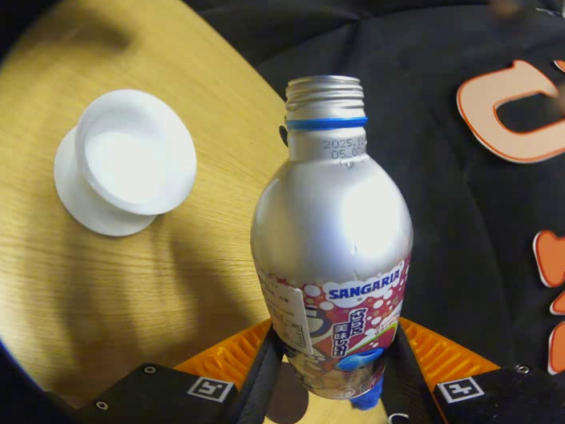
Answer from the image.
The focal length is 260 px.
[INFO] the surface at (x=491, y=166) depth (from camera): 0.360 m
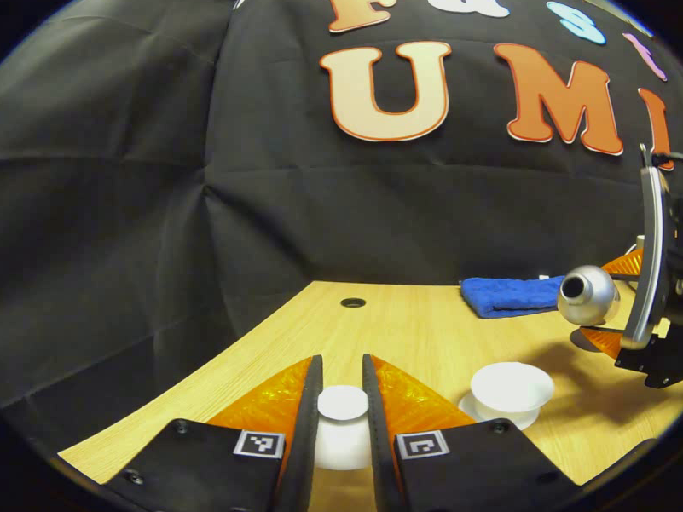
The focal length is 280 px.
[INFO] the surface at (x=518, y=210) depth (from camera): 0.537 m
